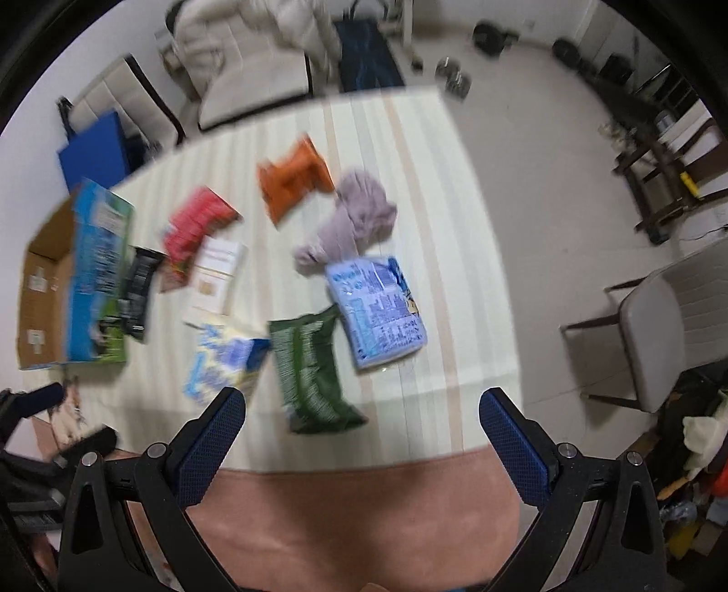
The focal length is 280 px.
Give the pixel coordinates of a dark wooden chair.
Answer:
[669, 159]

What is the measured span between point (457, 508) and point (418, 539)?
6.0cm

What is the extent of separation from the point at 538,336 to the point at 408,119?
37.48 inches

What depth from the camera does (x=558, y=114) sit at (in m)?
1.049

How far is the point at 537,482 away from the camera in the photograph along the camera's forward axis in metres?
0.061

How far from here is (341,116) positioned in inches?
12.00

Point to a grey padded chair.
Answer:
(674, 319)

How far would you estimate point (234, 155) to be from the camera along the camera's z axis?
31.1cm

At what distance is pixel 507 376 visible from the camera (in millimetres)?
252

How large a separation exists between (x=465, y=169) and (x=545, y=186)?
1081 mm

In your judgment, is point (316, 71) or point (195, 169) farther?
point (316, 71)

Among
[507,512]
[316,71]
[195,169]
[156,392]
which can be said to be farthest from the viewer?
[316,71]

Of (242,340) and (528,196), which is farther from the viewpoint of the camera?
(528,196)

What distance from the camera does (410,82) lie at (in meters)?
1.125

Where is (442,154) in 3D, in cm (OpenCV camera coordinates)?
(9.5, -18.4, 28.7)

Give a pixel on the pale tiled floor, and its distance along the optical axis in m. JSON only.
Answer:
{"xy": [537, 149], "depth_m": 1.020}

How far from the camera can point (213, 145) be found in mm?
318

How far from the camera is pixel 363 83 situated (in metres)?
0.987

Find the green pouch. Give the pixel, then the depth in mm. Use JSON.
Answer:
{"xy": [312, 370], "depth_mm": 235}

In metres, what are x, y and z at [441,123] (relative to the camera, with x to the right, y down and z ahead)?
(0.101, -0.238, 0.293)

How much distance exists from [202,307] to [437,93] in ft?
1.378
